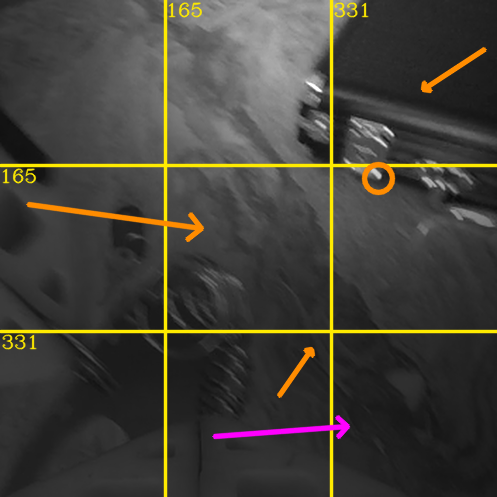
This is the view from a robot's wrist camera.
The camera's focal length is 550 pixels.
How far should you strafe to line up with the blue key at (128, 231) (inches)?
The off-center distance of the blue key at (128, 231) from the gripper centerline is 1.7 in to the left.

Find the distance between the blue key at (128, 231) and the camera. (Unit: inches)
The blue key at (128, 231) appears at a camera distance of 14.5 in.

